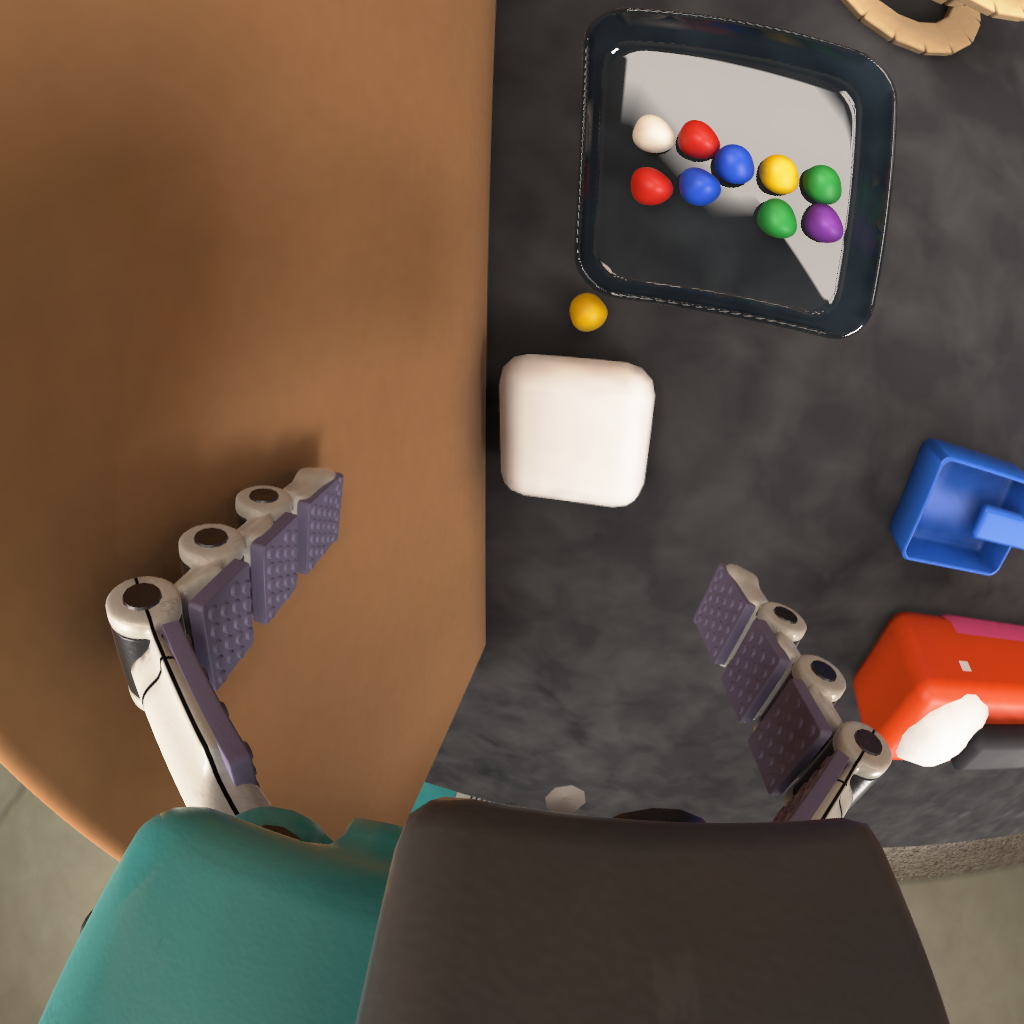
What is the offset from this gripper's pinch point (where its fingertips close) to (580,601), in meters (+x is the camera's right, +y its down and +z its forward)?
(0.048, 0.058, 0.234)

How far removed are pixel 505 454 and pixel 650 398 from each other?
0.091 metres

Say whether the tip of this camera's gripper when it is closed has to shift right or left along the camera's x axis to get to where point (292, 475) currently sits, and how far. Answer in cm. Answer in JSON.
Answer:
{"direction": "left", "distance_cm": 7.0}

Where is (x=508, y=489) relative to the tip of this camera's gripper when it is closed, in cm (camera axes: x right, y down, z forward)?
(-0.8, -2.7, 19.9)

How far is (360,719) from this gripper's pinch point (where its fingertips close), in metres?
0.124

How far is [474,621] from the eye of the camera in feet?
1.245

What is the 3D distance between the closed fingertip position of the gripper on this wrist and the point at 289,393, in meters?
0.084

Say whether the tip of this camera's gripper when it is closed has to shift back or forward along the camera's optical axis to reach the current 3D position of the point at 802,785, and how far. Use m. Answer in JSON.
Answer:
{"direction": "back", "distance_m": 0.068}

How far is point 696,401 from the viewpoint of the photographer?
27.9 centimetres

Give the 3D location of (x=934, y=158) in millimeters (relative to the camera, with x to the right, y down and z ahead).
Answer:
(233, -195, 157)

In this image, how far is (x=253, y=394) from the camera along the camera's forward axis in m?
0.115

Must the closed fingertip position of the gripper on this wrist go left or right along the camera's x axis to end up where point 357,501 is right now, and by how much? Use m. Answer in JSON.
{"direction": "left", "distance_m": 0.062}

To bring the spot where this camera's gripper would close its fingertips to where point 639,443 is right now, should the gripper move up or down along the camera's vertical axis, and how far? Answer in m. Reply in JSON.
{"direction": "up", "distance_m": 0.050}

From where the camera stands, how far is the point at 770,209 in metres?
0.194

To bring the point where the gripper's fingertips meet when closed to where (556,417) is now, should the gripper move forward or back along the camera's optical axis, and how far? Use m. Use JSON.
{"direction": "forward", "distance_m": 0.124}

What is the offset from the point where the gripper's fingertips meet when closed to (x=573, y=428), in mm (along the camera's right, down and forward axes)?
(29, -58, 124)

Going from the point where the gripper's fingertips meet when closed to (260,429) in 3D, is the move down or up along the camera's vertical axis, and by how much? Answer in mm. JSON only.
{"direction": "up", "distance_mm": 34}

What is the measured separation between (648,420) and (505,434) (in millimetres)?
83

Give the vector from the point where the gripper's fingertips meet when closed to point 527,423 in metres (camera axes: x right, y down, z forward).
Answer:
(0.004, -0.061, 0.130)

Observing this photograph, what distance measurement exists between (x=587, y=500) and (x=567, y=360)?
0.084 metres
